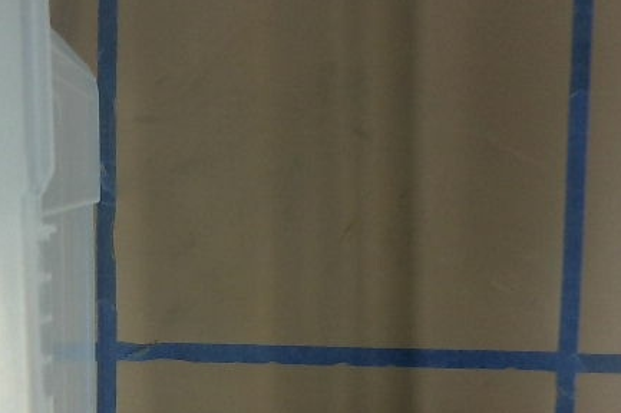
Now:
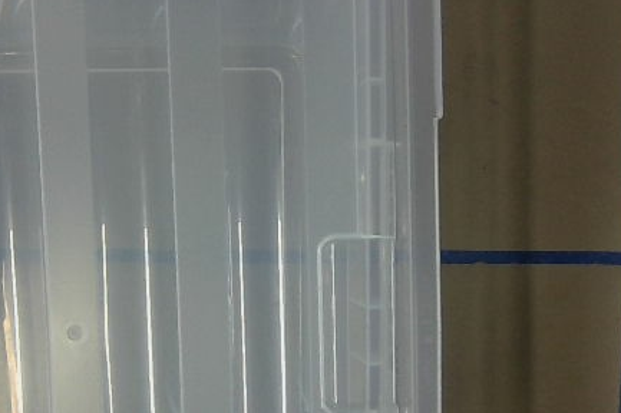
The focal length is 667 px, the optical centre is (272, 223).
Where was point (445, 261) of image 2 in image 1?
[291, 361]
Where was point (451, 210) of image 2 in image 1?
[300, 288]
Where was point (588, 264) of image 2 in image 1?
[501, 369]
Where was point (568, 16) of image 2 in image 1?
[472, 9]
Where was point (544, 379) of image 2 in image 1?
out of view
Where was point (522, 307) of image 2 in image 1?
out of view
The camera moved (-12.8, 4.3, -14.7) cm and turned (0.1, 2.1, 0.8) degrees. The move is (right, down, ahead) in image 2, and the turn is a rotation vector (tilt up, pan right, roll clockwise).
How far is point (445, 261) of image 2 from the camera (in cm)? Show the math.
Same point in image 1: (291, 361)
Lens distortion: small
With the camera's turn undone = (291, 361) rotated by (-0.1, -2.1, -0.8) degrees = (268, 362)
Disparity in x = 268 - 445 = -177 px
Pixels from centre = 268 - 272 = -4 px
Depth = (focal length × move right - pixels from centre × move ahead) / disparity = (667 × (-12.8) - (-4) × (-14.7)) / (-177) = (-8537.6 - 58.8) / (-177) = -8596.4 / (-177) = 48.6 cm
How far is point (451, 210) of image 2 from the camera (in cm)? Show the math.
Same point in image 1: (300, 288)
Lens distortion: small
With the camera's turn undone = (300, 288) rotated by (-0.1, -2.1, -0.8) degrees = (276, 289)
Disparity in x = 276 - 451 = -175 px
Pixels from centre = 276 - 272 = 4 px
Depth = (focal length × move right - pixels from centre × move ahead) / disparity = (667 × (-12.8) - 4 × (-14.7)) / (-175) = (-8537.6 - (-58.8)) / (-175) = -8478.8 / (-175) = 48.5 cm
